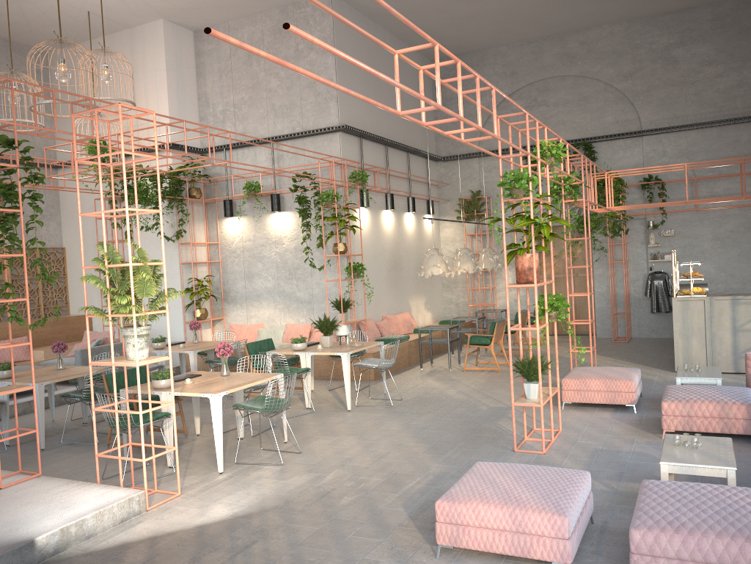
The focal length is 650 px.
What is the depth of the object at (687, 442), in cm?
527.6
